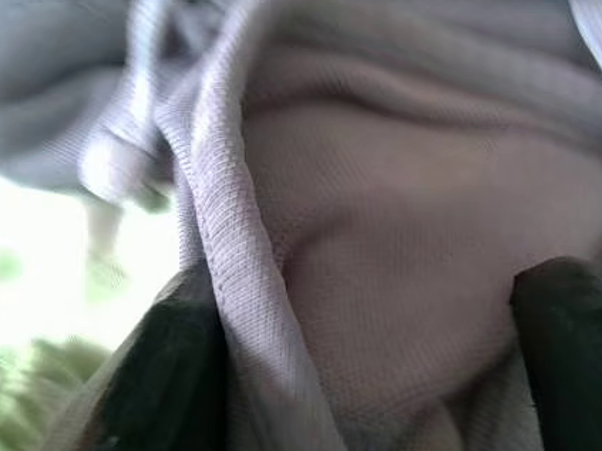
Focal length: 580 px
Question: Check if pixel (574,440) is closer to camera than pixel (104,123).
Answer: Yes

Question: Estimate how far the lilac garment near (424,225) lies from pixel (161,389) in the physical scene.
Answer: 5.2 centimetres

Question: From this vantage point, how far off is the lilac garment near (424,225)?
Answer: 9.7 centimetres

